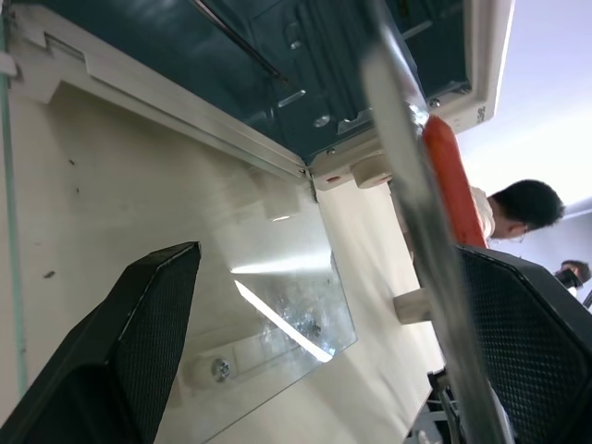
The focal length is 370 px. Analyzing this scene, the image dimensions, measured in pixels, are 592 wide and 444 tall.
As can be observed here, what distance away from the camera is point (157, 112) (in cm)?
16.6

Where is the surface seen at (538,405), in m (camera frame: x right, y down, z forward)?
(0.044, 0.033, 0.065)

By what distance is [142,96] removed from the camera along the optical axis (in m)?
0.155

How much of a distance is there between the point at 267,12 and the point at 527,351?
290 millimetres

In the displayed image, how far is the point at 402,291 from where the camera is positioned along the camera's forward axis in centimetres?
51.1

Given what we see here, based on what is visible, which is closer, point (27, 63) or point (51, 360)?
point (51, 360)

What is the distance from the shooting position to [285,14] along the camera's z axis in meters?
0.281

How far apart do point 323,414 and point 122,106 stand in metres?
0.212

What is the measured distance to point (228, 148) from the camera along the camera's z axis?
0.219 m

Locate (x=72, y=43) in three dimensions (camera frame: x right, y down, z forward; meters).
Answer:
(-0.078, -0.063, 0.125)

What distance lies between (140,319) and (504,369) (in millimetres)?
73

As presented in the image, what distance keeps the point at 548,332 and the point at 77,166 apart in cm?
14.8

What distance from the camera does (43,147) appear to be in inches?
4.83

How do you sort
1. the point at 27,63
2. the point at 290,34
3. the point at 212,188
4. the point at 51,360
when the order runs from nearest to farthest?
1. the point at 51,360
2. the point at 27,63
3. the point at 212,188
4. the point at 290,34

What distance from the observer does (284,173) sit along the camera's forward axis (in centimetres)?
27.7

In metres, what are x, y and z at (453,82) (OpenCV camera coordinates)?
(0.118, -0.105, 0.270)

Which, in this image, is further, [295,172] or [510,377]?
[295,172]

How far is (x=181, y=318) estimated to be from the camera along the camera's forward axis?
86 mm

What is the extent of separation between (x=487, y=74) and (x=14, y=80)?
269 millimetres

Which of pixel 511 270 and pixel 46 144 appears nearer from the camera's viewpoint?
pixel 511 270

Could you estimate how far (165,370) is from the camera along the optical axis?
0.250 feet

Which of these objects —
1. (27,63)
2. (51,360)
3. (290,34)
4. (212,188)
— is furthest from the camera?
(290,34)
